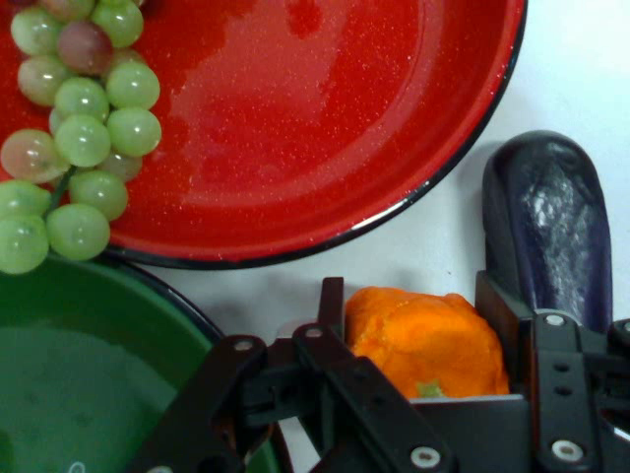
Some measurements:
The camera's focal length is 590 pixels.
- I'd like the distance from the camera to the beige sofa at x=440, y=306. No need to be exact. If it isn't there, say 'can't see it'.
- can't see it
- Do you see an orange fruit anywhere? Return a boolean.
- true
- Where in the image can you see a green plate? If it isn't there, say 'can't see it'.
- x=89, y=365
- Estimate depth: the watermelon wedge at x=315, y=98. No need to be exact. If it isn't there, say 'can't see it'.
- can't see it
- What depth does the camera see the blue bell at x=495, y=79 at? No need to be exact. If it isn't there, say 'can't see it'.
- can't see it
